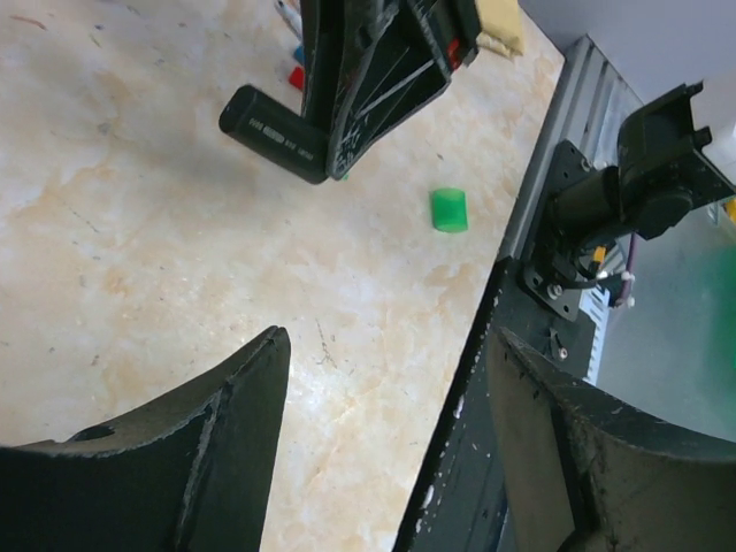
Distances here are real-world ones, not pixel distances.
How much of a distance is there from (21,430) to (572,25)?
27.56 inches

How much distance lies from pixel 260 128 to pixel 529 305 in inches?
11.04

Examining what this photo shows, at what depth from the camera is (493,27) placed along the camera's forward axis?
0.478 metres

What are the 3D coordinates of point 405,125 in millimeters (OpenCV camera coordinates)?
(30, -120, 397)

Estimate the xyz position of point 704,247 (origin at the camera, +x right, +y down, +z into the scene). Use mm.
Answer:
(443, -37, 632)

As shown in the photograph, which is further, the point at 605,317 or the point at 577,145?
the point at 577,145

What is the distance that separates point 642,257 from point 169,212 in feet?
1.609

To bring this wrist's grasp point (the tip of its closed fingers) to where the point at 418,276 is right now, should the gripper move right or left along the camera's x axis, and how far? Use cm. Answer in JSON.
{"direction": "right", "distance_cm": 3.0}

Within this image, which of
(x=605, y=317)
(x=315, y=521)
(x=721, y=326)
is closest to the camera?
(x=315, y=521)

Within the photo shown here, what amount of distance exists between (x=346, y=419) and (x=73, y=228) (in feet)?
0.585

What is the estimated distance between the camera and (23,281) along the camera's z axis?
0.231 metres

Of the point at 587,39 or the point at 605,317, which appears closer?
the point at 605,317

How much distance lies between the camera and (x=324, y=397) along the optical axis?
0.294 metres

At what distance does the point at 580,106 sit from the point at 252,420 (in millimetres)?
575

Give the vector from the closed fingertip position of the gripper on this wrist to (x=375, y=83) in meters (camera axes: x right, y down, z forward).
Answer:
(-0.002, -0.112, 0.091)

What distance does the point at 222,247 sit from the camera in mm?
287

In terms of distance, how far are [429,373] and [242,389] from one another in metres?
0.251

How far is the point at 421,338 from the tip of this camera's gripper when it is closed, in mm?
200

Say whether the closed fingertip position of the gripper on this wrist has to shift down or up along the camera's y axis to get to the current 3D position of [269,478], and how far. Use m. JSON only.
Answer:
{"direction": "down", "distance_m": 0.032}

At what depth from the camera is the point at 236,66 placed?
12.90 inches

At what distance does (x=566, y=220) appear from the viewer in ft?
1.425

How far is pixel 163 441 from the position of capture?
0.071m

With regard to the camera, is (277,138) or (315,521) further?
(315,521)

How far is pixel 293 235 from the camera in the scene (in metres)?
0.314

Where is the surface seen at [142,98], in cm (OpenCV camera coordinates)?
(-12.9, -10.1, 28.7)

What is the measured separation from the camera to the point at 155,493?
0.218 ft

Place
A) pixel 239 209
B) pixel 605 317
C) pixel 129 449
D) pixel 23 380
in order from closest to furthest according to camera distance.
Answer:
pixel 129 449 → pixel 23 380 → pixel 239 209 → pixel 605 317
